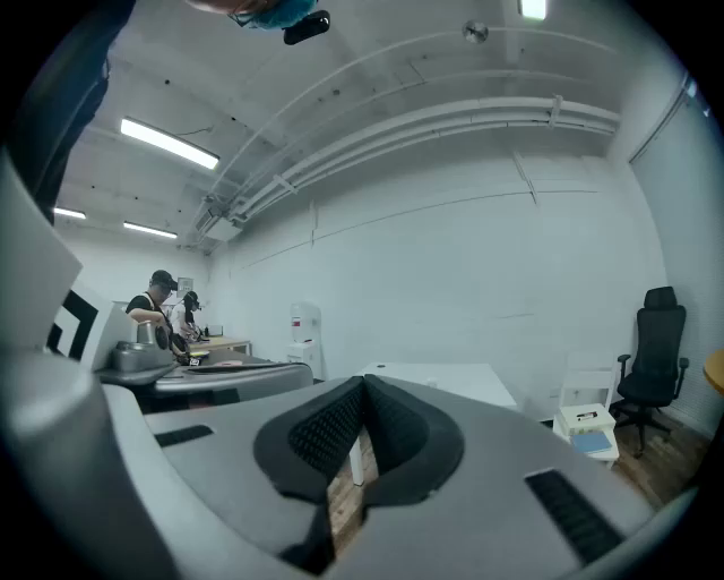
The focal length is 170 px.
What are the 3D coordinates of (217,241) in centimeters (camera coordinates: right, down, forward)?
(-397.4, -132.9, 373.8)

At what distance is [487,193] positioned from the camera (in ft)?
4.226

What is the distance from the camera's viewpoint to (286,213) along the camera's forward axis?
8.443 feet

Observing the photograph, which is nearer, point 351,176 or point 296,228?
point 351,176

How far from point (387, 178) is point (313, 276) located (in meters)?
1.508

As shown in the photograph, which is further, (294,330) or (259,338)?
(259,338)

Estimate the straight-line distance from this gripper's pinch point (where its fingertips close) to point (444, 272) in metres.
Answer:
1.536

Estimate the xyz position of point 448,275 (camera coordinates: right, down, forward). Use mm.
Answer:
(752, -131, 1424)

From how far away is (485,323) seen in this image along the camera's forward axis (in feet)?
4.080

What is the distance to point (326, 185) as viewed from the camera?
7.339 feet

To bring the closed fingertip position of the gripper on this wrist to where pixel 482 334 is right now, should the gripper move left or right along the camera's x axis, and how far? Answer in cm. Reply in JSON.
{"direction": "right", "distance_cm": 100.2}

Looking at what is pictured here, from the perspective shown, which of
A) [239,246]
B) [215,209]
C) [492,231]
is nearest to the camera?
[492,231]

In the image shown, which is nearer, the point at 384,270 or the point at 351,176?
the point at 384,270

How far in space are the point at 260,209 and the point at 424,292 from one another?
8.651 feet

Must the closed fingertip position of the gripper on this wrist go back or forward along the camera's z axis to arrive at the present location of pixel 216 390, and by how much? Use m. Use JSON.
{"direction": "back", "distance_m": 0.045}

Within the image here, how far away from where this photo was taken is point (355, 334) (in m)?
1.794

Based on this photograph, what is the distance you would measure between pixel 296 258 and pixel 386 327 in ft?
5.192

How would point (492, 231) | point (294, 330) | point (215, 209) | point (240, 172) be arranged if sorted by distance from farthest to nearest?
point (215, 209) → point (240, 172) → point (294, 330) → point (492, 231)

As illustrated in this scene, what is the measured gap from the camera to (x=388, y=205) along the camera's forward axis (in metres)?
1.760

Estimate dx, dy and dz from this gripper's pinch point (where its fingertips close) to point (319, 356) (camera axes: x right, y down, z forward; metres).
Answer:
(-0.527, 0.740, 1.853)

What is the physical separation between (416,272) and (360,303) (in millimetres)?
659

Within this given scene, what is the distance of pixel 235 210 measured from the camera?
7.676ft

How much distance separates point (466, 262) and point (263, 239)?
3203mm

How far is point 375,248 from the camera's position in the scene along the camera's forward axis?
1776 millimetres

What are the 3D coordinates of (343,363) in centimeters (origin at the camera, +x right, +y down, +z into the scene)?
(-23.0, 81.4, 183.3)

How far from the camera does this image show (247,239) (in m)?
3.149

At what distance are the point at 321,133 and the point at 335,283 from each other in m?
2.101
